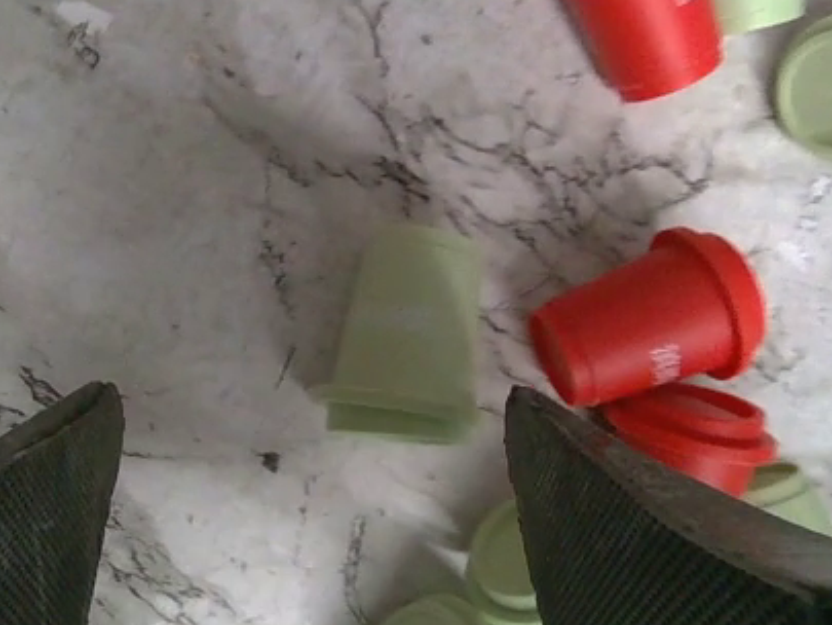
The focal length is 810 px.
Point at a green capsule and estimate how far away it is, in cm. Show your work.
Location: (407, 334)
Edge pixels: (342, 332), (476, 334)
Size in the image = sqrt((476 - 342)^2 + (334 - 332)^2) = 134 px
Actual size ≈ 2.9 cm
Depth = focal length * actual size / size in the image = 810 * 2.9 / 134 = 17.5 cm
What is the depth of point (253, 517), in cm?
18.1
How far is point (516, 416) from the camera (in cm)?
14.2
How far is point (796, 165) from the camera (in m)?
0.211
